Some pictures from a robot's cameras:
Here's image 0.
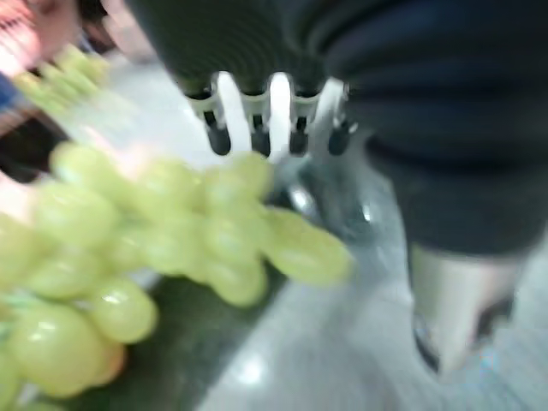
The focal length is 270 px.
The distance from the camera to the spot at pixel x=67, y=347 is 9.7 centimetres.
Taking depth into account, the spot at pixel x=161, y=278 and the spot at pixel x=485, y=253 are 12.6 centimetres apart.
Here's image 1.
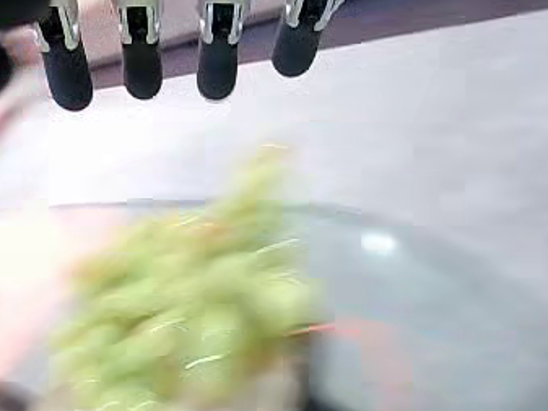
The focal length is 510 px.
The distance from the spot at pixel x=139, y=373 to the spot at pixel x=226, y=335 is 6.5 centimetres.
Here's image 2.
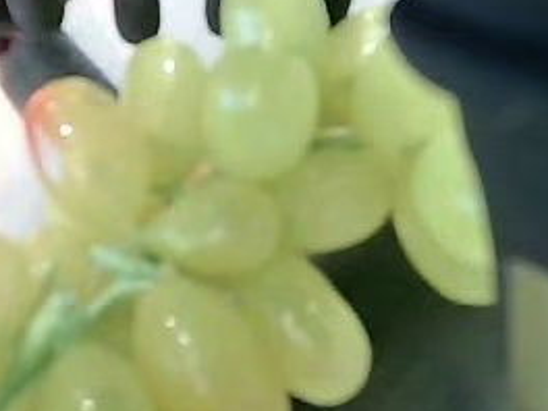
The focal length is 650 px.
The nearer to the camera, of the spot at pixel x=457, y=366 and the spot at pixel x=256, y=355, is the spot at pixel x=256, y=355.
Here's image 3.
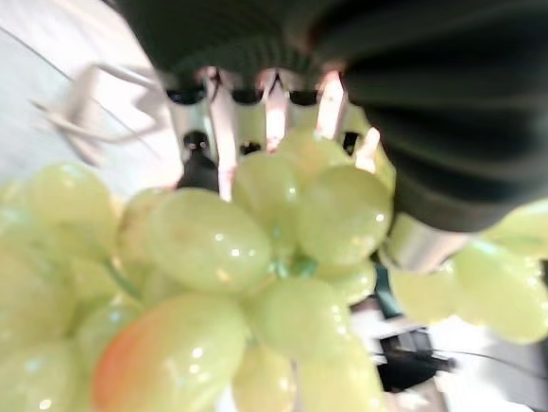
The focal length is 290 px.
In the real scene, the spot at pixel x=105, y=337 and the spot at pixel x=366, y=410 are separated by 7.0 centimetres, point to point.
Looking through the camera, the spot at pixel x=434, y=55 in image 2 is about 6.4 centimetres away.
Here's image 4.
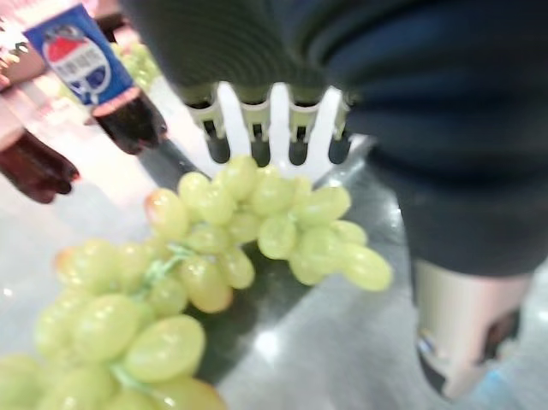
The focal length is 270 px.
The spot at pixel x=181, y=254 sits 16.8 centimetres from the camera.
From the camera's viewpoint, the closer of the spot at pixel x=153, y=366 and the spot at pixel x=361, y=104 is the spot at pixel x=361, y=104.
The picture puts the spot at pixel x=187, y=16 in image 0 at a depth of 6.0 centimetres.
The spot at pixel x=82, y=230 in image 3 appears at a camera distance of 7.4 centimetres.
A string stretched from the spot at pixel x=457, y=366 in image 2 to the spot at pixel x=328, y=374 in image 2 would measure 3.5 centimetres.
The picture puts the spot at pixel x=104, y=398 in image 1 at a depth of 31.9 centimetres.
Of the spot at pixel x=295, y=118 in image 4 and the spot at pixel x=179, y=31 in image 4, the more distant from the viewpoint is the spot at pixel x=295, y=118 in image 4.
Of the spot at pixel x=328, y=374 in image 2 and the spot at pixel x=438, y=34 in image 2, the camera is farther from the spot at pixel x=328, y=374 in image 2.
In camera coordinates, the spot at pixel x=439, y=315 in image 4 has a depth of 8.1 centimetres.
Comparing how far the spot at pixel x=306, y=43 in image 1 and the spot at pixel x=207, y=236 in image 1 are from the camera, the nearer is the spot at pixel x=306, y=43 in image 1.
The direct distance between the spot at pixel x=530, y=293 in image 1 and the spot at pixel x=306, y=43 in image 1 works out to 52.4 centimetres.
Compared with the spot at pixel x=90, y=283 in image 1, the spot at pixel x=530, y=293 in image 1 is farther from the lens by 25.6 centimetres.
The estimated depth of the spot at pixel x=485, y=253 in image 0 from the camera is 6.1 centimetres.
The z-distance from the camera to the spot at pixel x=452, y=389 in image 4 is 9.5 centimetres.
